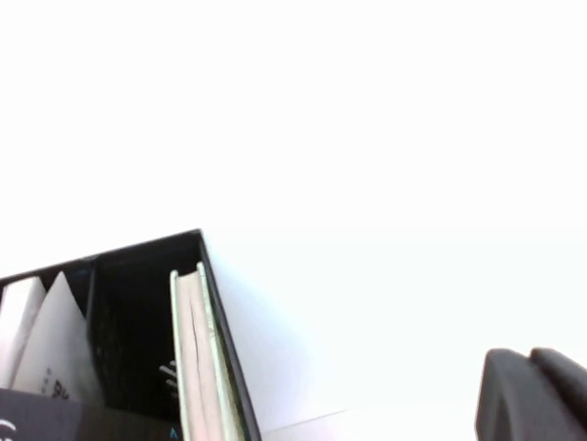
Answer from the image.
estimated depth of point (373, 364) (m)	0.590
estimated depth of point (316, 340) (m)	0.558
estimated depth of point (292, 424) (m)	0.617
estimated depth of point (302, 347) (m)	0.560
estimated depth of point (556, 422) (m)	0.086
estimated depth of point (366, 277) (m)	0.526
